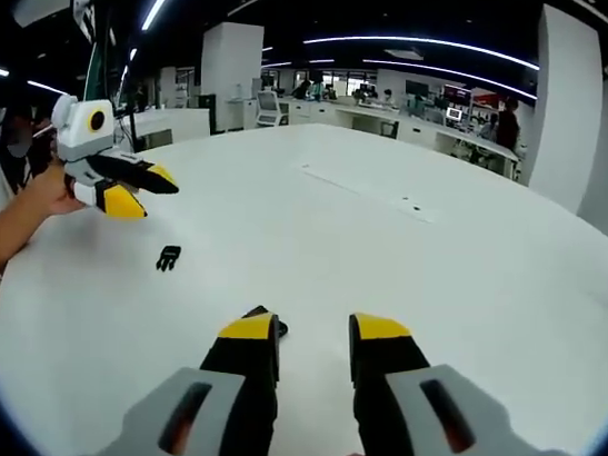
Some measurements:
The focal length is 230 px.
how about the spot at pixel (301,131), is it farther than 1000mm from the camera no
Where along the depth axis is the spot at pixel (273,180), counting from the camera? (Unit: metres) about 0.380m
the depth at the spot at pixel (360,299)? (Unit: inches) about 7.1in
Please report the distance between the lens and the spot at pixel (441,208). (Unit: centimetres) about 32.6cm
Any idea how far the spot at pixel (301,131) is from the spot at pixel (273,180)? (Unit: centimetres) about 52.1cm
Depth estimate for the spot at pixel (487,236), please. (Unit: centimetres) about 26.3cm
